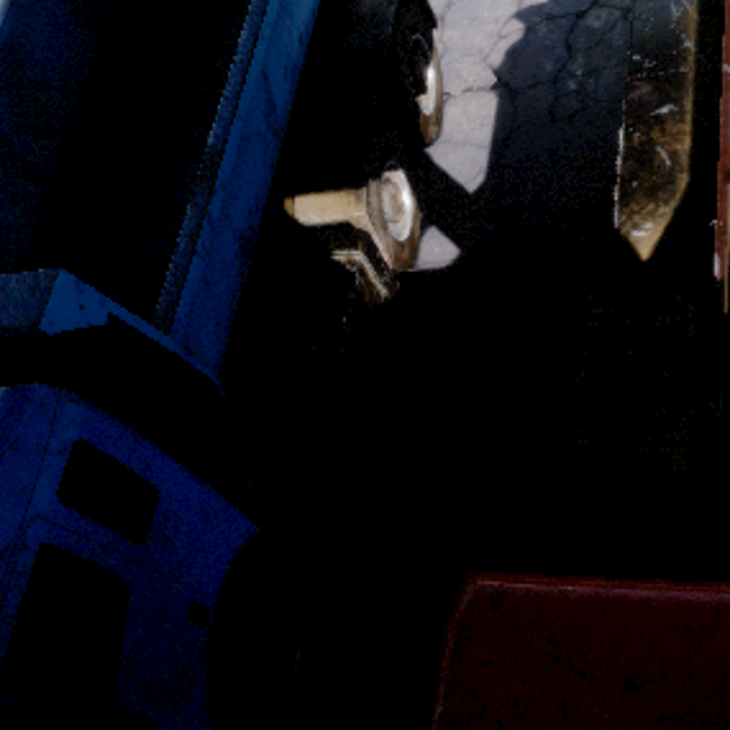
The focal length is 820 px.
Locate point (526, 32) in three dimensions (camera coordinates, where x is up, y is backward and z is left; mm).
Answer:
(3435, -9634, -1779)

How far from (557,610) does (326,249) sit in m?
4.91

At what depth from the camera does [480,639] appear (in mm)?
2377

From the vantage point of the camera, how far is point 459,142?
916cm

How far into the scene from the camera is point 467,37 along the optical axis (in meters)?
9.99

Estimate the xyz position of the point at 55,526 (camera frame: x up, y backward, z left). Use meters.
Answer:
(-0.78, -3.86, 1.45)

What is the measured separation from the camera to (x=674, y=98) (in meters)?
6.32

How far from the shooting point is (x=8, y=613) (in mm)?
3574

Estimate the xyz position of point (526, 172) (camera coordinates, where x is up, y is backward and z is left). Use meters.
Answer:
(1.79, -8.55, -1.62)

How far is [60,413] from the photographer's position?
159 inches

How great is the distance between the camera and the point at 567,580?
2476 mm

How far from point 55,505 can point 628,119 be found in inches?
192

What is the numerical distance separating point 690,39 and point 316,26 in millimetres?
3401

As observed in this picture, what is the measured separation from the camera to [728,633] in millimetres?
2114

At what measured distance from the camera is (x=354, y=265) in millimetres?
6729

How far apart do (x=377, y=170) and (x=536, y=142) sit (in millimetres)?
1929
